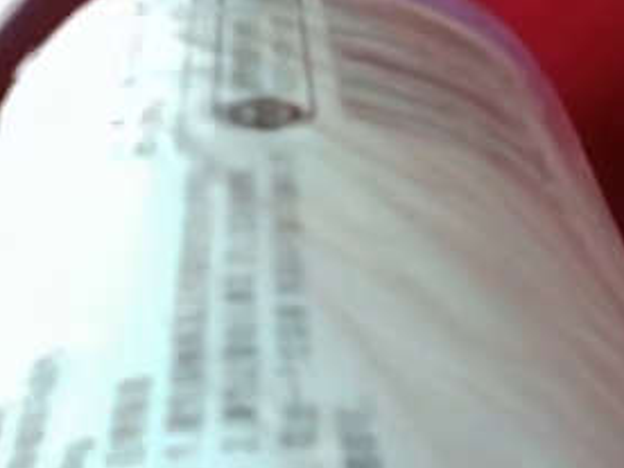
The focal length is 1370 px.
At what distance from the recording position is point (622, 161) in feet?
0.855

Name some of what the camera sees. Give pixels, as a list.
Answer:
- printed cylinder [286, 408]

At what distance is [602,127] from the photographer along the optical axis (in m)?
0.259

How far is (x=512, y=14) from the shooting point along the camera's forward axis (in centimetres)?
25.4

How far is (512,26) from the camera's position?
255mm
